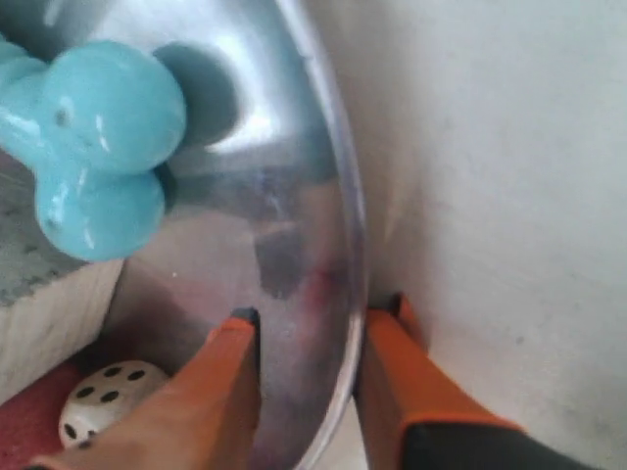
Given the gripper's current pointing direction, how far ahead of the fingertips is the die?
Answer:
0.8 centimeters or so.
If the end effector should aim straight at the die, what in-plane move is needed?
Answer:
5.8 centimeters left and 2.6 centimeters down, roughly.
